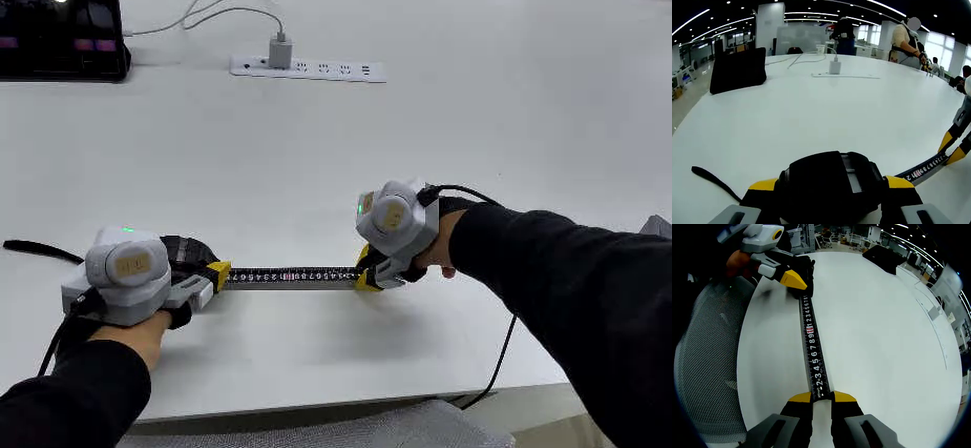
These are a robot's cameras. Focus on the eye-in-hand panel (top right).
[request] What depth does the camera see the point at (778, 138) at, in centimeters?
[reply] Approximately 20 cm
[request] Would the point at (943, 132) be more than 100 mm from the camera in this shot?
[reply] Yes
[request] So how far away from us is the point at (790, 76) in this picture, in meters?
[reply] Approximately 0.47 m
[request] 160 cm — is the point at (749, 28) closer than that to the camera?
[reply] No
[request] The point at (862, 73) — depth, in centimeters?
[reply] Approximately 56 cm
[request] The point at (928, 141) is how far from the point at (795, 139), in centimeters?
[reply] Approximately 27 cm
